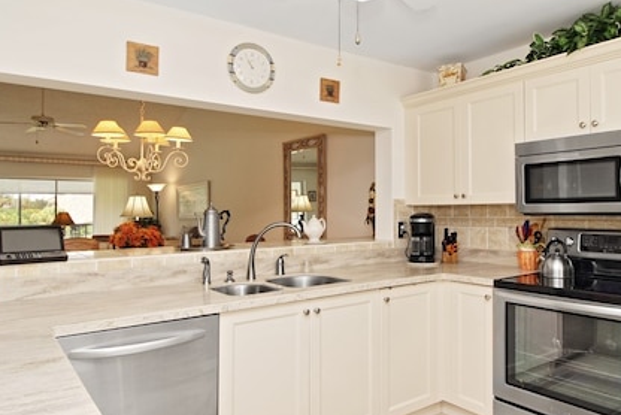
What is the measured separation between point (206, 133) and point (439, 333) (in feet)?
18.1

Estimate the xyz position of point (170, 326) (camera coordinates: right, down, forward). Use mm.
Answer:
(-548, 474, 1888)

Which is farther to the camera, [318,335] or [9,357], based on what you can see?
[318,335]

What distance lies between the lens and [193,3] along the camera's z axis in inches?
101

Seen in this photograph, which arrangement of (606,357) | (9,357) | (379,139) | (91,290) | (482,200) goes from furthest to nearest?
(379,139) > (482,200) > (91,290) > (606,357) > (9,357)

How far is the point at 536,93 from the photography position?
2681mm

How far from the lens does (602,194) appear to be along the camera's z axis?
2318mm

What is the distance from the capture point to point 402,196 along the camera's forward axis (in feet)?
11.5

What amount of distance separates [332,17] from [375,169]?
1.36 metres

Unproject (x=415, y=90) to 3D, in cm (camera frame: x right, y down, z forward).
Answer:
(80, -88, 358)

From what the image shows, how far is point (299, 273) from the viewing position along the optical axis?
9.68ft

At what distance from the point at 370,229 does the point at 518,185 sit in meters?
1.59

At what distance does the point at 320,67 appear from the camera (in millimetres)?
3123

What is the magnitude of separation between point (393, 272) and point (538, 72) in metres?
1.43

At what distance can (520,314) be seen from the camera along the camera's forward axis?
2344 mm

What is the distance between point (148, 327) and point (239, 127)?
4758 millimetres

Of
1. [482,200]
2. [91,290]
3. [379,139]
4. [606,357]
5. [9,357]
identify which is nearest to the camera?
[9,357]

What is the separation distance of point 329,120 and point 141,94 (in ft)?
3.82

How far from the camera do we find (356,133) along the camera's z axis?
435cm

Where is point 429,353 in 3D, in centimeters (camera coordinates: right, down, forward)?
(72, 88, 275)

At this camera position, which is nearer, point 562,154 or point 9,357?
point 9,357

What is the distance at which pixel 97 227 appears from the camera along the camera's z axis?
9548mm

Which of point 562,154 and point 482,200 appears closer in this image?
point 562,154
